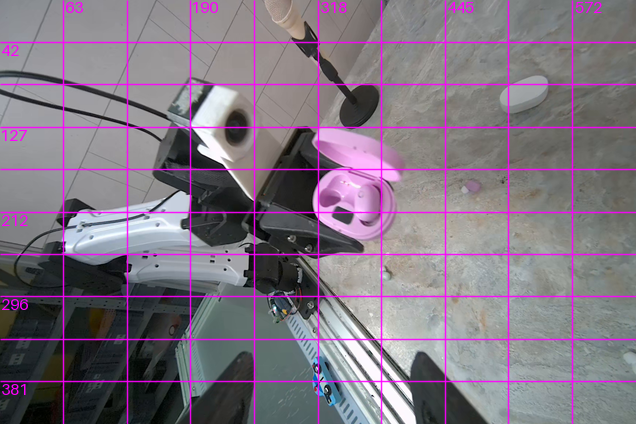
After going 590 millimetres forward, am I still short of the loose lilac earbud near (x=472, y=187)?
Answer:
no
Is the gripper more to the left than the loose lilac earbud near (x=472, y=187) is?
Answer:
yes
